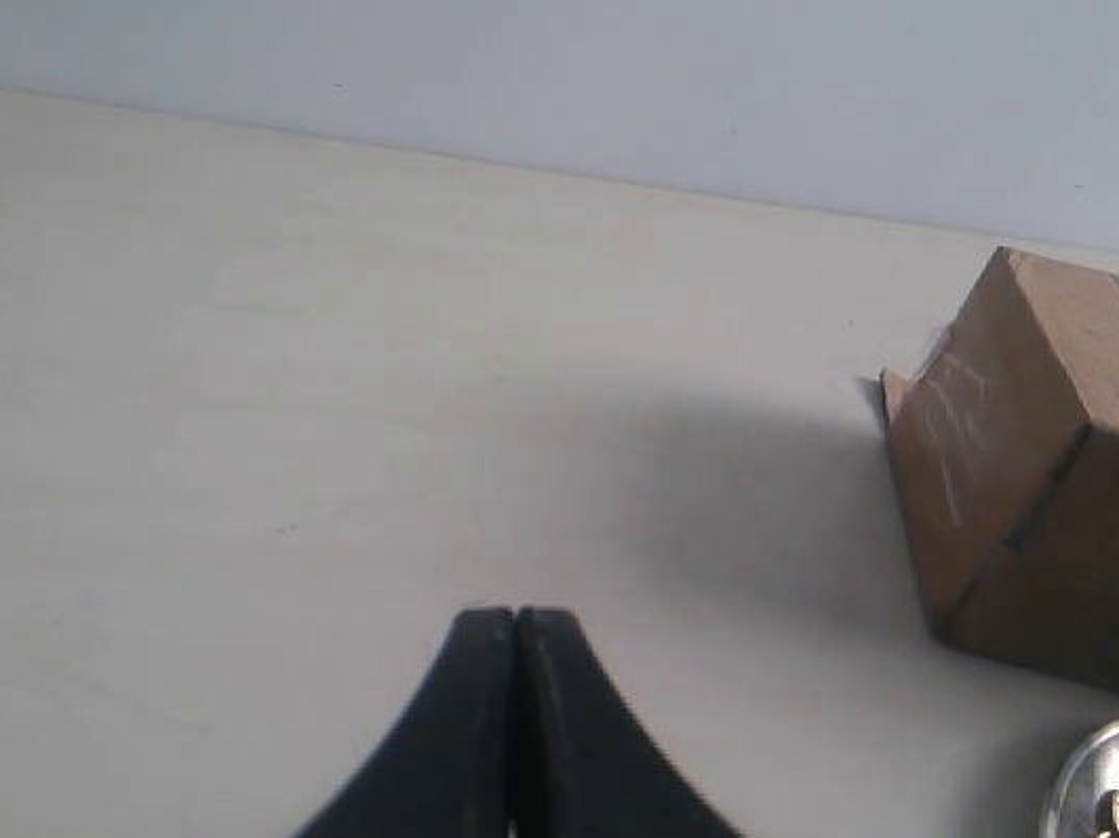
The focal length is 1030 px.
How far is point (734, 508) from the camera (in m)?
0.433
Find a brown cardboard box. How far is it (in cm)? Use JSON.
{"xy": [1039, 434], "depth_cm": 35.2}
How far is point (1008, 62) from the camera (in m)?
0.661
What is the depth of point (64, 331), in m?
0.447
